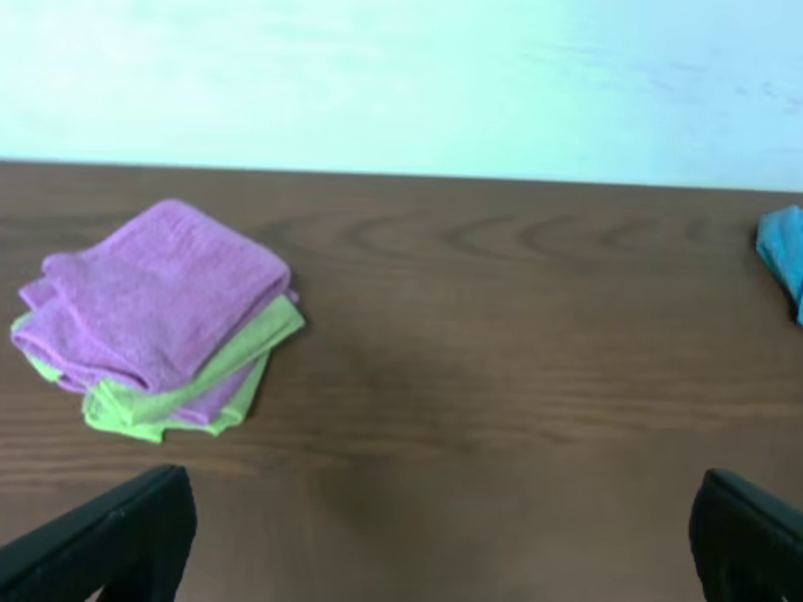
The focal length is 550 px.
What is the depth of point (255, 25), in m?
0.54
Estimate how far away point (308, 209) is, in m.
0.60
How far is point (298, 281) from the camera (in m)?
0.54
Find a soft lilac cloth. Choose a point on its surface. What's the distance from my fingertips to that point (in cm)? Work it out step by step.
Where the fingertips would meet: pixel (431, 494), depth ≈ 9.5 cm
Soft lilac cloth: pixel (141, 301), depth ≈ 38.2 cm
Forward = object depth - fingertip depth = 38.2 - 9.5 = 28.7 cm
Right of the fingertips ≈ -20.8 cm
Down from the fingertips ≈ -3.4 cm
Distance = sqrt(forward^2 + right^2 + down^2) = sqrt(28.7^2 + (-20.8)^2 + (-3.4)^2) = 35.6 cm
